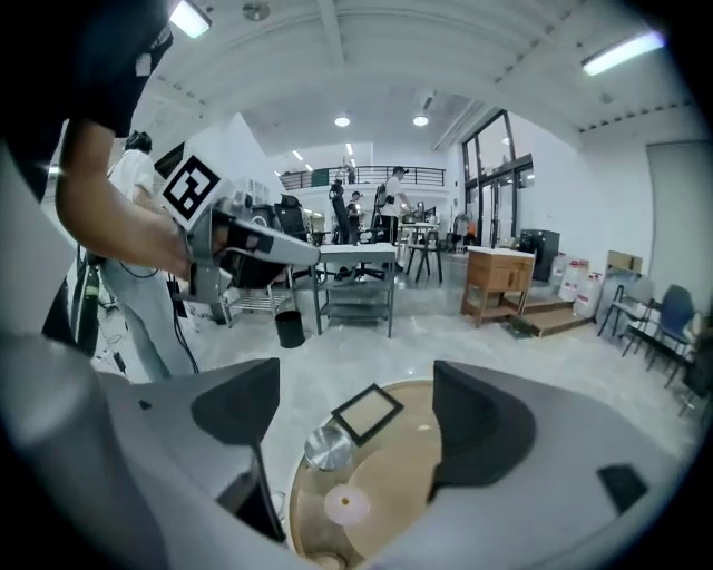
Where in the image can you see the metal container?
(329, 448)

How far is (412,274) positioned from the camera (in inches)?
94.45

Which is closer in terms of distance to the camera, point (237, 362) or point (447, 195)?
point (237, 362)

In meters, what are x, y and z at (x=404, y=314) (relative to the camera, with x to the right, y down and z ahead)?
(0.525, 0.380, 1.807)

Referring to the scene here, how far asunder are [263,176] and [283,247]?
4483mm

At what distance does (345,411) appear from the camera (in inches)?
14.26

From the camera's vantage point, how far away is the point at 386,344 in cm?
132.5

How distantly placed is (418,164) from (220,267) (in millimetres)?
8238

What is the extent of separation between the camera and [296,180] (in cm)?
671.7

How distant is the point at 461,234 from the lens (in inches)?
207.21

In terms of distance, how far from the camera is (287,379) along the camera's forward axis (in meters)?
0.962

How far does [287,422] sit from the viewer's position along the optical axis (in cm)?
66.6

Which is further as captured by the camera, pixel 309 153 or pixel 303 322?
pixel 309 153

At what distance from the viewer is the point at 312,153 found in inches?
253.56

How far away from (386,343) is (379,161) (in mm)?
7501

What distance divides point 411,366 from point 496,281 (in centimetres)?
110.9

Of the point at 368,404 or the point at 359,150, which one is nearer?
the point at 368,404

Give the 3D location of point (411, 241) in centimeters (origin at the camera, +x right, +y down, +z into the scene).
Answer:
(76.7, -56.4, 229.3)
